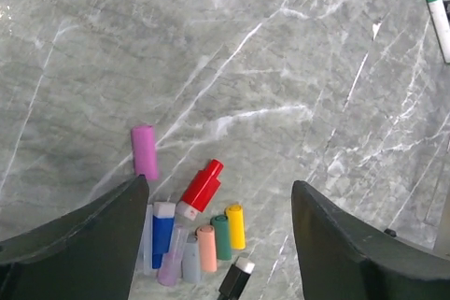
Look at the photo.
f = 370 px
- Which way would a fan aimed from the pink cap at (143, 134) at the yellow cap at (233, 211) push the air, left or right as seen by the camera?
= right
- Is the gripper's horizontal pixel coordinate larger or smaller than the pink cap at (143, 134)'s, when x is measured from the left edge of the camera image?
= larger
